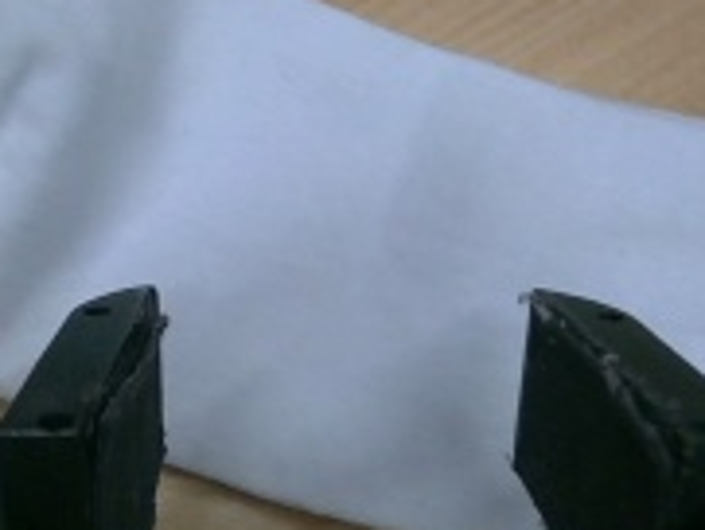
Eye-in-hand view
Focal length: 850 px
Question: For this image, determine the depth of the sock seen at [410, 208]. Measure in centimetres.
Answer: 12.4

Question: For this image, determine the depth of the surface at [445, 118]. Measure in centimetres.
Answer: 13.6

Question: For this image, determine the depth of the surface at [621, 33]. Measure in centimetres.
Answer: 16.8

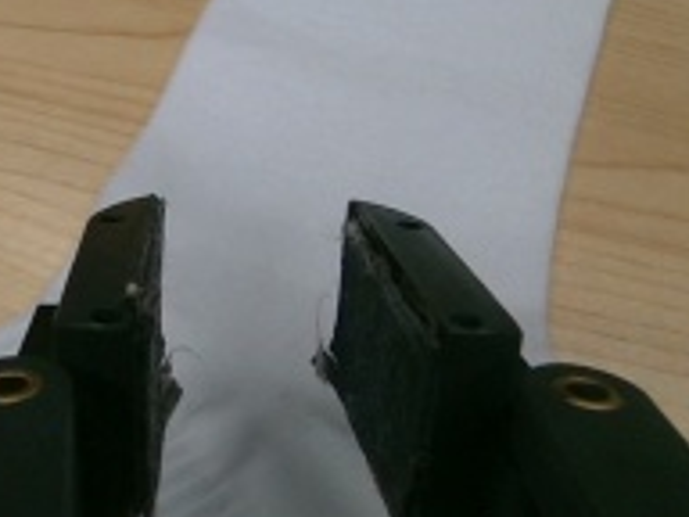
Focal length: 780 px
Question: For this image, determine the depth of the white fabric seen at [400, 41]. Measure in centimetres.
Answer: 17.7

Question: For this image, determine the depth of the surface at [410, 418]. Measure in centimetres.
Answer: 7.9

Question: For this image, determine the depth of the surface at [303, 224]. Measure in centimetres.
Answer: 15.1

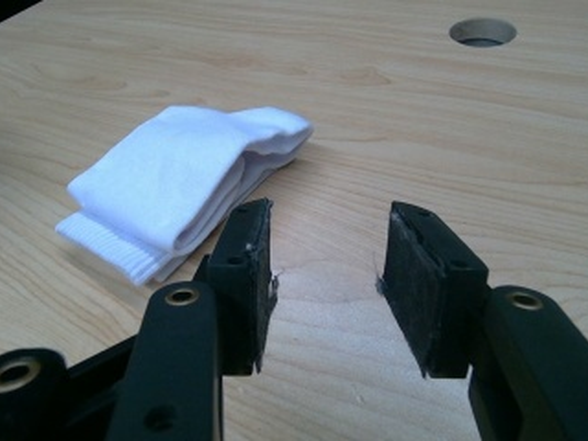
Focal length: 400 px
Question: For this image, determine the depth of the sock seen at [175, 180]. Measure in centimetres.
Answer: 19.7

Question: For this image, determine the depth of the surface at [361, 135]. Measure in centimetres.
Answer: 25.3

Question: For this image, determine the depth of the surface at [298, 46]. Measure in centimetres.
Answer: 34.3

